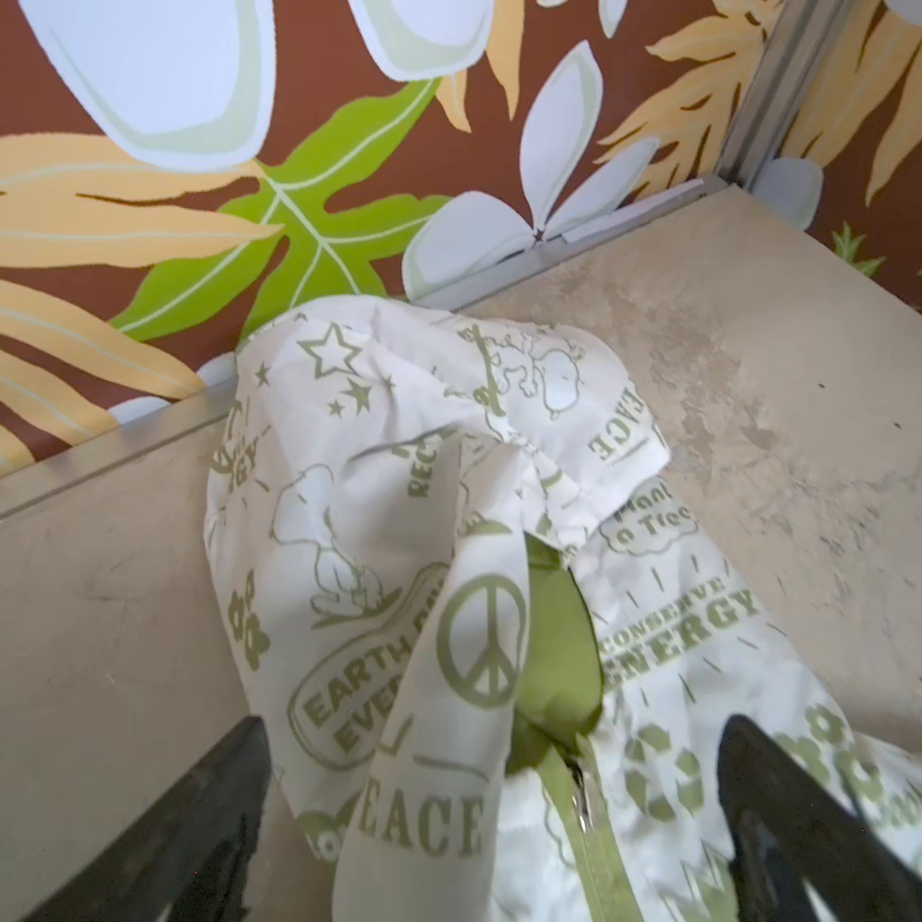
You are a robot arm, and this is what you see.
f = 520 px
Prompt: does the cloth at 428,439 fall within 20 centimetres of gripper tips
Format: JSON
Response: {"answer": true}

